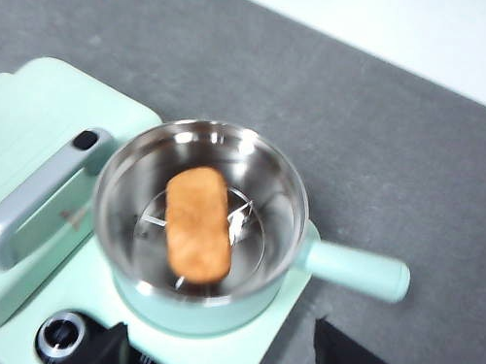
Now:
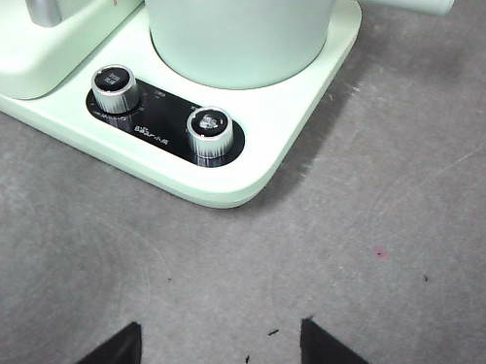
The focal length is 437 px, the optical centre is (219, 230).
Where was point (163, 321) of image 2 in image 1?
out of view
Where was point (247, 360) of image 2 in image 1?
out of view
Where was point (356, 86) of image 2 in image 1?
[312, 303]
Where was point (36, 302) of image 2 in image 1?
out of view
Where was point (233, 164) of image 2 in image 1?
out of view
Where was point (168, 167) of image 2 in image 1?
out of view
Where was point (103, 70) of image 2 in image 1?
[54, 319]
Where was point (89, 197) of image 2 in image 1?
out of view
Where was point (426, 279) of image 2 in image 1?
out of view
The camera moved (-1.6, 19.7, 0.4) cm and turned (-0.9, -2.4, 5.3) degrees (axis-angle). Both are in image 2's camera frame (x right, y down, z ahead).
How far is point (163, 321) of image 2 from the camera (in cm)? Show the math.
Match in image 1: out of view, so can't triangulate
Depth by eye ~ 32.1 cm
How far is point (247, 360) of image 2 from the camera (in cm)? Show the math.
Match in image 1: out of view, so can't triangulate
Depth by eye ~ 30.6 cm
